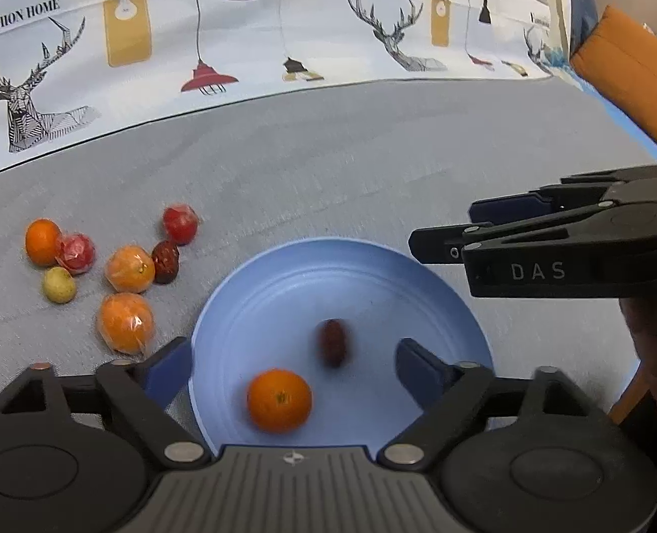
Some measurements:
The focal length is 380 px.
sensor-to-blue plate @ column 448, row 299 distance: 10.9 inches
the surface at column 558, row 121 depth (from camera): 25.2 inches
estimated depth of the surface at column 307, row 421: 8.7 inches
the surface at column 258, row 86 range from camera: 18.3 inches
depth at the surface at column 25, row 344: 7.9 inches
the surface at column 593, row 187 observed depth: 6.5 inches
camera depth of the surface at column 252, row 440: 8.0 inches
